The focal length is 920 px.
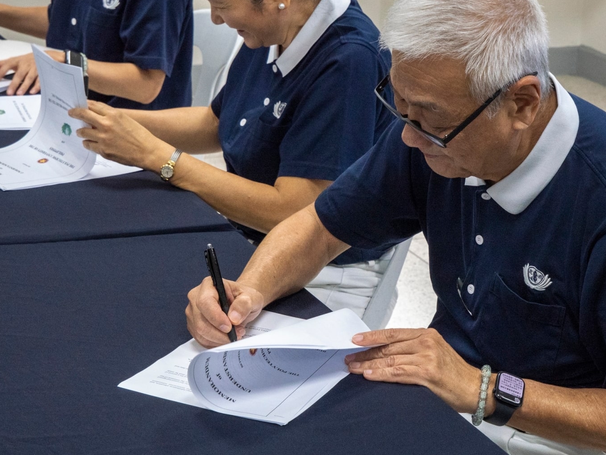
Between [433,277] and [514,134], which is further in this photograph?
[433,277]

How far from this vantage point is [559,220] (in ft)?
4.17

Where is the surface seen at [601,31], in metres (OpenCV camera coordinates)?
(1.72, -1.13, 5.29)

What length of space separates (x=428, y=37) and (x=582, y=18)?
4597 mm

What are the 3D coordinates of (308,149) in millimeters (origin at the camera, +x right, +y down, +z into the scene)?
(11, -151, 1780)

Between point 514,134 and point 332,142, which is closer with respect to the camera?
point 514,134

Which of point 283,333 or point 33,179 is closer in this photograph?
point 283,333

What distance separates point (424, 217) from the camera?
5.09 feet

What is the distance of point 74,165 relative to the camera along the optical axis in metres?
1.90

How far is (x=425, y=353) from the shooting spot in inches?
47.5

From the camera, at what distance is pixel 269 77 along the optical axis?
1.95 metres

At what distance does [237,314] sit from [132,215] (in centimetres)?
49

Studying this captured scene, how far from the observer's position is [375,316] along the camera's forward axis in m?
1.99

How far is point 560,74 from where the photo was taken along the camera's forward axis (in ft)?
18.1

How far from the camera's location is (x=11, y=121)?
2.16 m

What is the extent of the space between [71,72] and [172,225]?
0.39m

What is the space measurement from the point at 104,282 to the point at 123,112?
579 millimetres

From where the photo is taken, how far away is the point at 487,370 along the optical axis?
4.14 feet

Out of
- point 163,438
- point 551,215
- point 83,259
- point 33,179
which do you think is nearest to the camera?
point 163,438

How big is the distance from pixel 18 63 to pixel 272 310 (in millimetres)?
1371

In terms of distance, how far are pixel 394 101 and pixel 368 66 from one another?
0.39m

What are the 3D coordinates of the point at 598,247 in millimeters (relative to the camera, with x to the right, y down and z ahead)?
(387, 26, 1204)

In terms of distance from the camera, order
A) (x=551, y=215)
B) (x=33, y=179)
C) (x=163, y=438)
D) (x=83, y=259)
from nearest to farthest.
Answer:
(x=163, y=438), (x=551, y=215), (x=83, y=259), (x=33, y=179)
